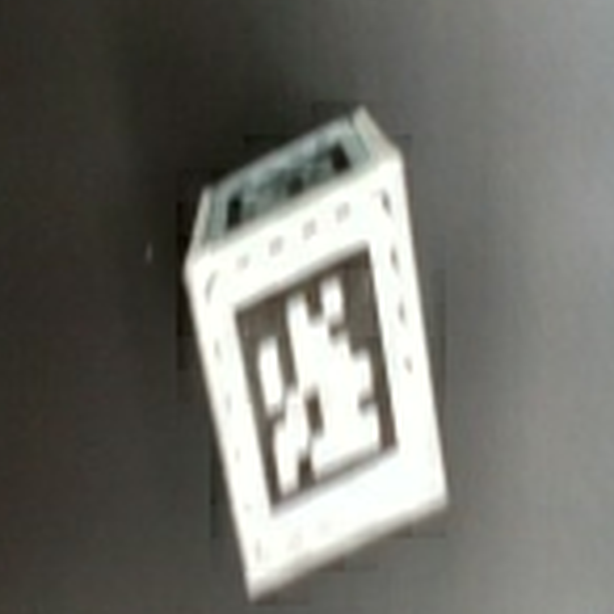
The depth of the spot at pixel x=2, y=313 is 12cm.
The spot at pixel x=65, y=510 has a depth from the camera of 13cm.
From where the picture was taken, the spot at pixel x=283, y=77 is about 12cm away.
